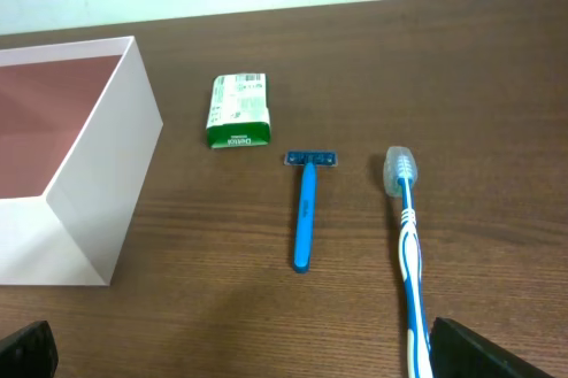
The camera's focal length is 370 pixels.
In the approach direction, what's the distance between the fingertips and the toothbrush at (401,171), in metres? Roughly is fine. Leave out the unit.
0.18
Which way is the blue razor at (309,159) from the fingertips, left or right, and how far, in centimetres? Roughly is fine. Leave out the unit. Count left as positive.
-6
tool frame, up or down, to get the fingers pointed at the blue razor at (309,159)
down
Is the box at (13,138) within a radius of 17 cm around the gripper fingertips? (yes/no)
No
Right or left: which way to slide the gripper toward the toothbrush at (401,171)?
right
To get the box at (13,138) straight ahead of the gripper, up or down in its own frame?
down
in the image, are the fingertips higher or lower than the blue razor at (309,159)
Lower
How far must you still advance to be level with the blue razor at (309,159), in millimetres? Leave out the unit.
227
